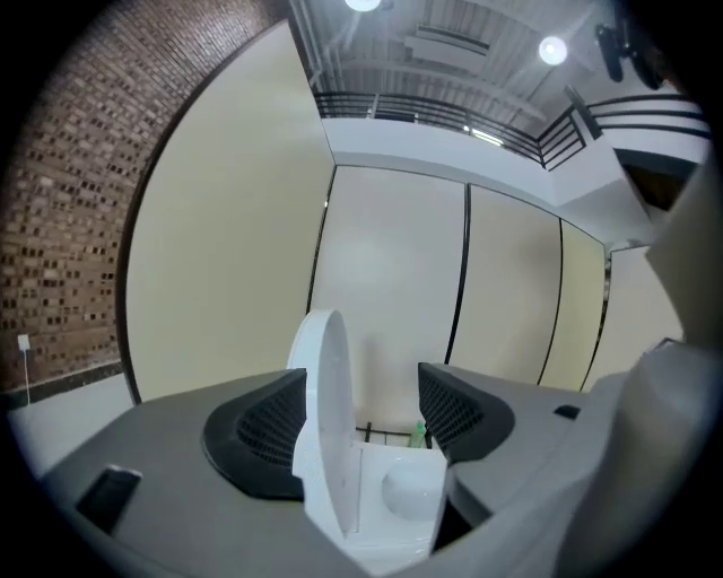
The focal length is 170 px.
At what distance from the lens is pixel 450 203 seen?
3.048 ft

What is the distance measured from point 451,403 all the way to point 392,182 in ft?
3.742

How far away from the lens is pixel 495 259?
900mm

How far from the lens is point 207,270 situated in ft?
0.971

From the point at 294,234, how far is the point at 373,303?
21.53 inches

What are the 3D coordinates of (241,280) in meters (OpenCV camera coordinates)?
(-0.340, -0.011, 0.413)

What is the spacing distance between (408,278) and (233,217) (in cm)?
83.8

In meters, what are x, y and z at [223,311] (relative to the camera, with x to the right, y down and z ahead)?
(-0.354, 0.066, 0.355)

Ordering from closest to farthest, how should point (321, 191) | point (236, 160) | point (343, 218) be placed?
point (236, 160)
point (321, 191)
point (343, 218)

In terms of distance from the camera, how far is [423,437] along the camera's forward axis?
0.811 meters

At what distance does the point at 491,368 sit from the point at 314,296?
4.017 ft

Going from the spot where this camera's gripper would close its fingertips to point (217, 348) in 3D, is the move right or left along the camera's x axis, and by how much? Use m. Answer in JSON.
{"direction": "left", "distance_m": 0.377}

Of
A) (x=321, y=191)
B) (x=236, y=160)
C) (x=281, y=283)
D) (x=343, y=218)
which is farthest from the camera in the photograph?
(x=343, y=218)

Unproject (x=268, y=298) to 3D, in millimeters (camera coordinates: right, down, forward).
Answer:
(-340, 50, 559)

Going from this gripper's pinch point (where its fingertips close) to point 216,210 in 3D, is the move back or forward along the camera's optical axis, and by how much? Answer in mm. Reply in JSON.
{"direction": "forward", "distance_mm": 177}

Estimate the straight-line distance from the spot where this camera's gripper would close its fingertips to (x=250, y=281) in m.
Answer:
0.491

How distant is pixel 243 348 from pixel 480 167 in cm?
143.9

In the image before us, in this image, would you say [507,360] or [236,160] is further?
[507,360]

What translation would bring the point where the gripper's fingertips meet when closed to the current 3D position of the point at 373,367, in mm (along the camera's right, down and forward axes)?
(46, 438, 842)

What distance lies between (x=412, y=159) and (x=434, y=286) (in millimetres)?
776

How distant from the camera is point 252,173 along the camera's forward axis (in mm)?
362

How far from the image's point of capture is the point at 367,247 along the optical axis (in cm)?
96.3

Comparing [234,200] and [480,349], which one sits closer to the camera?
[234,200]

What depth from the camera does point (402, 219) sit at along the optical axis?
3.121 ft

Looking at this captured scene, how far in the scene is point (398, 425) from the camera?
93.9 cm

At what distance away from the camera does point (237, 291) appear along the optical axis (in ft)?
1.326
